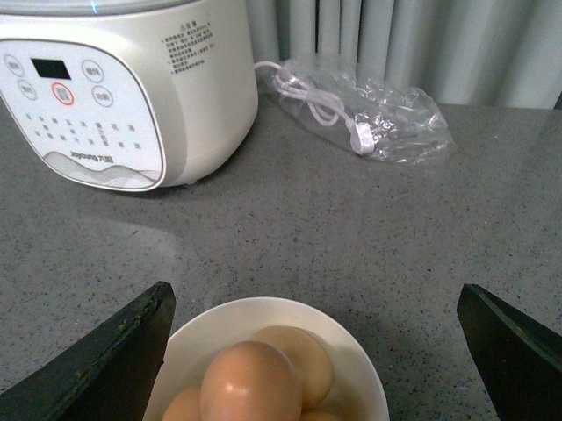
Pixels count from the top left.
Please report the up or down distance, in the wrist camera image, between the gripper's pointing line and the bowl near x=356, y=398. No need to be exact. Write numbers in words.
down nine centimetres

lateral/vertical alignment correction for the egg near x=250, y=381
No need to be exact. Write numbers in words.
left two centimetres and down five centimetres

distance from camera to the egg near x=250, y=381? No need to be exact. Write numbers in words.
thirteen centimetres

